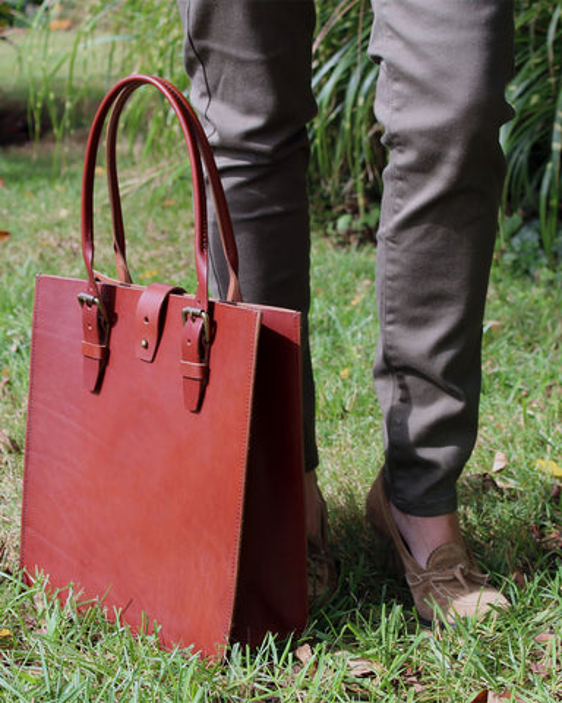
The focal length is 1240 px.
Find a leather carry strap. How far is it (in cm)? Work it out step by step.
Position in the image: (199, 210)
Edges: (144, 75), (190, 409)
Apparent span = √((190 - 144)² + (409 - 75)²) = 337 px
Physical span ≈ 33.6 cm
Depth = focal length · physical span / apparent span = 1240 · 33.6 / 337 = 123.6 cm
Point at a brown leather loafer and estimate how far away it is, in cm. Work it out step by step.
Position in the image: (441, 570)
Edges: (366, 504), (482, 615)
Apparent span = √((482 - 366)² + (615 - 504)²) = 161 px
Physical span ≈ 17.2 cm
Depth = focal length · physical span / apparent span = 1240 · 17.2 / 161 = 132.5 cm
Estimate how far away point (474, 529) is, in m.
1.496
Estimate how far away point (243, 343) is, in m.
1.177
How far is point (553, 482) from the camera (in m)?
1.573
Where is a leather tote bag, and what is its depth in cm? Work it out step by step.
Position in the image: (166, 435)
Edges: (122, 84), (196, 651)
Apparent span = √((196 - 122)² + (651 - 84)²) = 572 px
Physical span ≈ 57.6 cm
Depth = focal length · physical span / apparent span = 1240 · 57.6 / 572 = 124.9 cm
